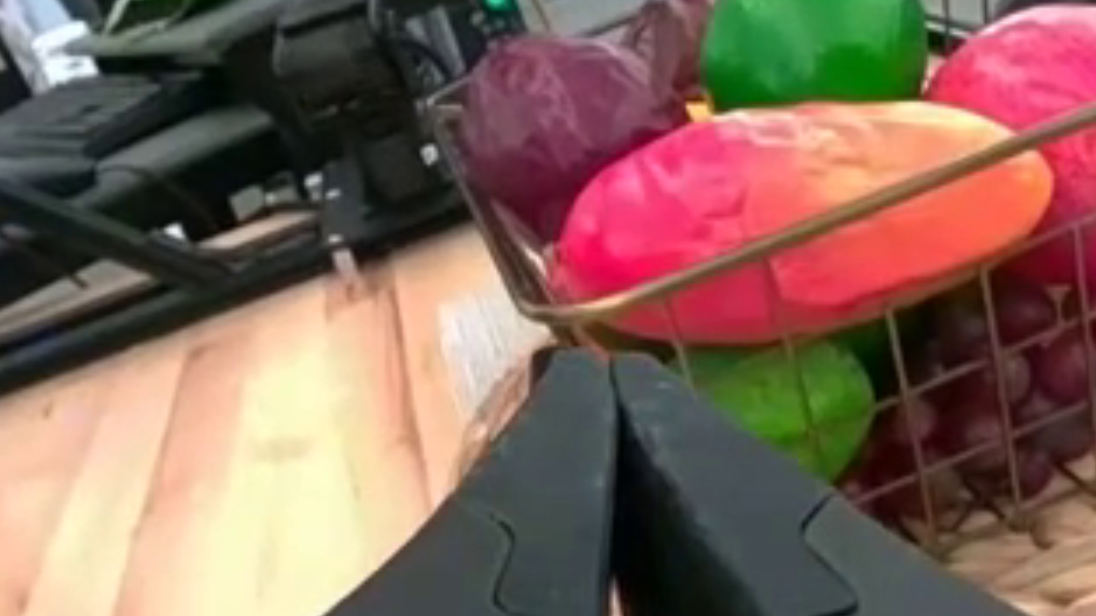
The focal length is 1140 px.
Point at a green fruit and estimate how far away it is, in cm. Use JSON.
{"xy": [817, 33], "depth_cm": 33.4}
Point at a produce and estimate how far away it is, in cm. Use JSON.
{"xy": [1066, 54], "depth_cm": 31.0}
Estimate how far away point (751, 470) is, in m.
0.079
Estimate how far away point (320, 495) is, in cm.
49.5
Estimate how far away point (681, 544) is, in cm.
7.9
